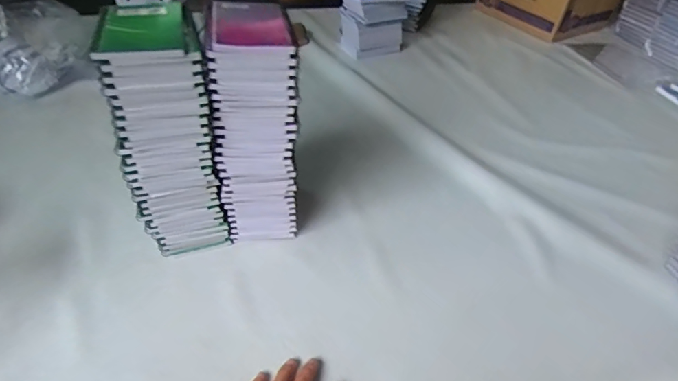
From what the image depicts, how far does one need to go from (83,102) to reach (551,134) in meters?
0.997

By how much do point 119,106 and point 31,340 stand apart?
0.289 meters

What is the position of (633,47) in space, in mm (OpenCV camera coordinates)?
(836, -407, 1290)

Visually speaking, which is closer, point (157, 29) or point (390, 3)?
point (157, 29)

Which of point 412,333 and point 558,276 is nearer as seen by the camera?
point 412,333

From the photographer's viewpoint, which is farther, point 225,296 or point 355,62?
point 355,62

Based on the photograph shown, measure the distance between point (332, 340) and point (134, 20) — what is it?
1.372 ft

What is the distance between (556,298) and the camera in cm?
57.8

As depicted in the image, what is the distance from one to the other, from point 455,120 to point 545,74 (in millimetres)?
284

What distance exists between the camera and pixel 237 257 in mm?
583

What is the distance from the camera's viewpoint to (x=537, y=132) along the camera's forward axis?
39.76 inches

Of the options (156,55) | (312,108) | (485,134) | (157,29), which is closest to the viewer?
(156,55)

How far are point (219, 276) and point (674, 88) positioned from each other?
1116 mm

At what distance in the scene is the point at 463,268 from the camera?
0.609 m

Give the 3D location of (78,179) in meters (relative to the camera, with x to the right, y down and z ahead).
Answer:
(-0.446, -0.018, 0.730)

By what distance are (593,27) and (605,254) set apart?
1.017m

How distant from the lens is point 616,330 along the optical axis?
54.4 cm

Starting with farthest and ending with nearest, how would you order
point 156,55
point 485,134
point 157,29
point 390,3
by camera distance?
1. point 390,3
2. point 485,134
3. point 157,29
4. point 156,55

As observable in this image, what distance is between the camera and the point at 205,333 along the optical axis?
0.494 m

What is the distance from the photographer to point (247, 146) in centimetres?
50.6

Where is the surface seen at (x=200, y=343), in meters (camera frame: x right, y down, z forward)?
(-0.158, 0.175, 0.485)

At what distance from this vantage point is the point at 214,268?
561 mm

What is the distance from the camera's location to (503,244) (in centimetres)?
64.7
